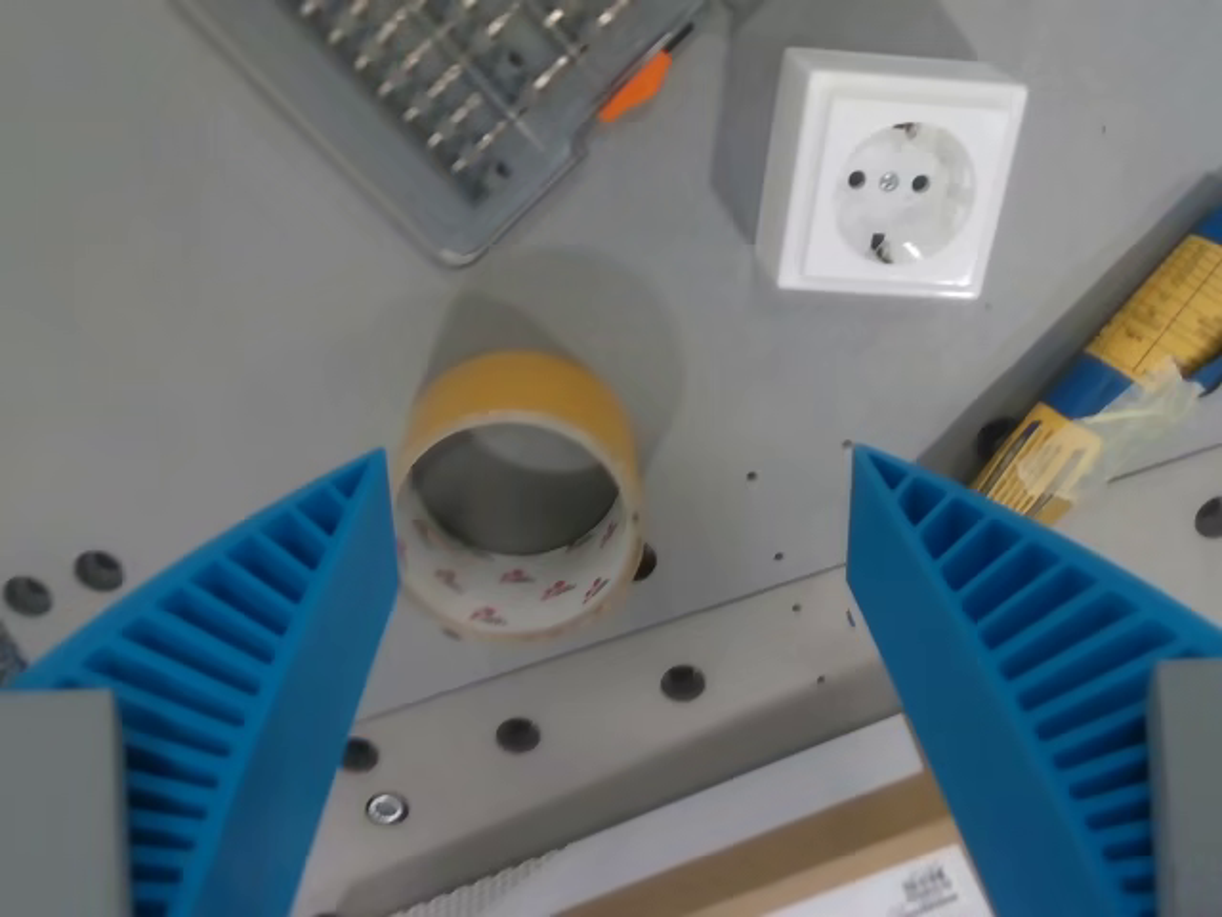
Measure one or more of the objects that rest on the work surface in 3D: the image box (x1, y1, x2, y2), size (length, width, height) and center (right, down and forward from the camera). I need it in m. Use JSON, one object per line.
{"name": "white power socket", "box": [756, 48, 1027, 298], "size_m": [0.063, 0.062, 0.051], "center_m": [0.080, -0.088, 0.349]}
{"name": "yellow tape roll", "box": [393, 352, 643, 640], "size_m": [0.087, 0.082, 0.051], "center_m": [-0.032, 0.011, 0.393]}

